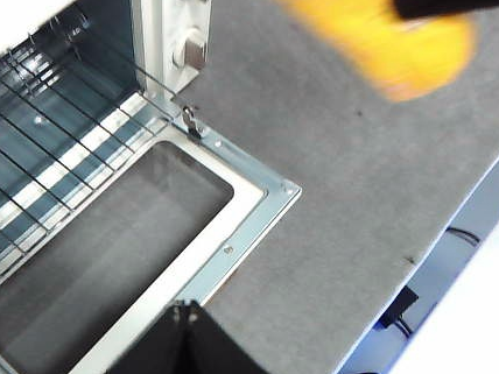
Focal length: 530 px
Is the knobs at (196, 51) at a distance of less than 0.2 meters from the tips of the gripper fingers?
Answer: no
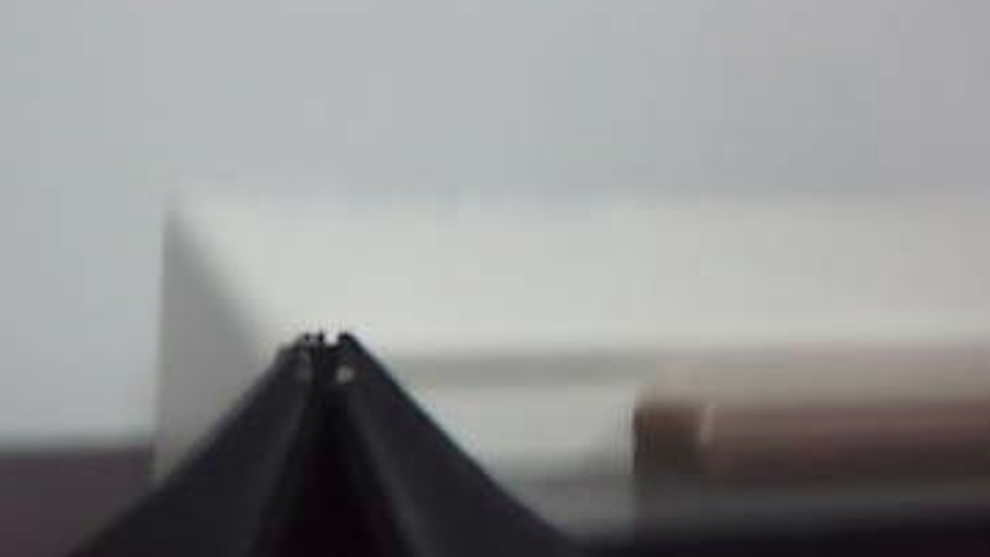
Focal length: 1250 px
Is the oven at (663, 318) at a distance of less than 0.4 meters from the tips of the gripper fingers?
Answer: yes
